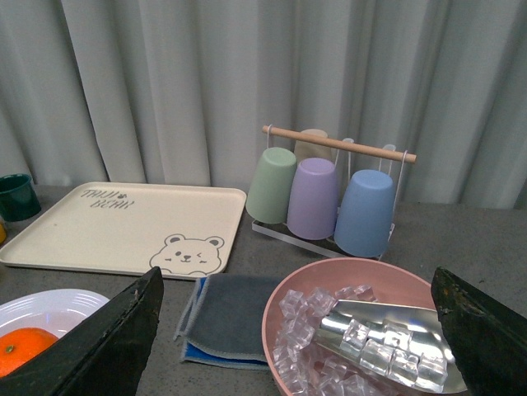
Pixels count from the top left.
**Question:** Determine the lateral and vertical displacement of the end effector required to align it with the plate at [55, 311] in the gripper frame.
**Answer:** Left 27.7 cm; down 26.2 cm.

**Question:** Determine the lateral and vertical displacement of the end effector required to align it with the pink bowl at [396, 286] in the gripper frame.
**Answer:** Right 14.5 cm; down 20.4 cm.

**Question:** Determine the lateral and vertical displacement of the end effector required to align it with the metal scoop at [416, 323] in the gripper frame.
**Answer:** Right 13.7 cm; down 18.6 cm.

**Question:** Determine the lateral and vertical displacement of the end effector required to align it with the orange at [20, 344] in the gripper frame.
**Answer:** Left 26.1 cm; down 22.7 cm.

**Question:** Along the gripper's pointing direction, would the metal scoop at [416, 323] lie beyond a 32 cm advance?
**Answer:** No.

**Question:** The pink bowl at [396, 286]: how far in front of the fingers, along the direction the hand points?
**Answer:** About 20.3 cm.

